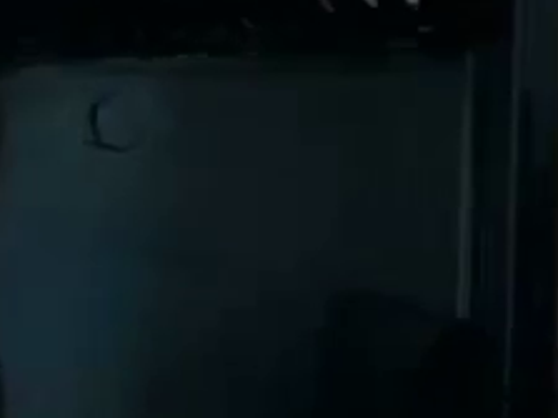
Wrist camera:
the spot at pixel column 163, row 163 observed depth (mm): 188
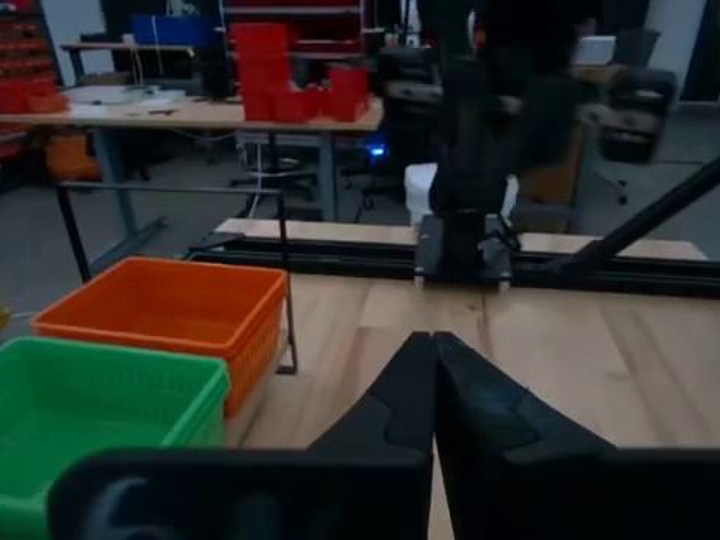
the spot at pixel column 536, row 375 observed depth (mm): 460
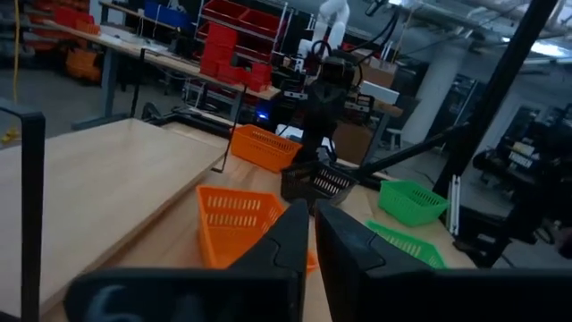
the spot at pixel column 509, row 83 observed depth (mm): 656
